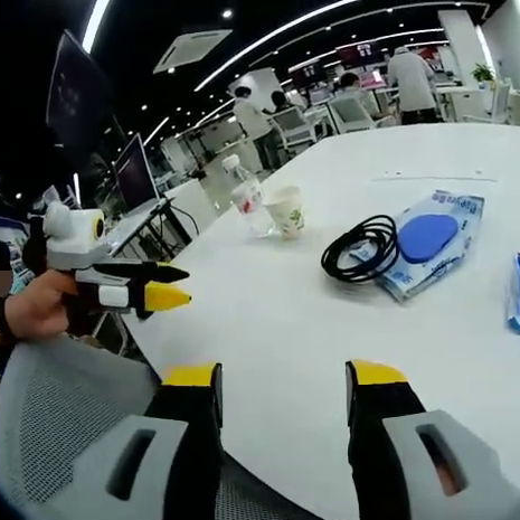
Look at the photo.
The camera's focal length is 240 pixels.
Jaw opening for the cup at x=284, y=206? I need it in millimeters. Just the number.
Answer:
54
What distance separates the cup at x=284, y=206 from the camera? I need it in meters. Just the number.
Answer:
0.383
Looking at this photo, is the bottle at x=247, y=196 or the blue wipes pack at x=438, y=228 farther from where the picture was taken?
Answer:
bottle
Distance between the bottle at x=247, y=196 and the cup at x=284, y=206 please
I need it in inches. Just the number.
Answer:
3.4
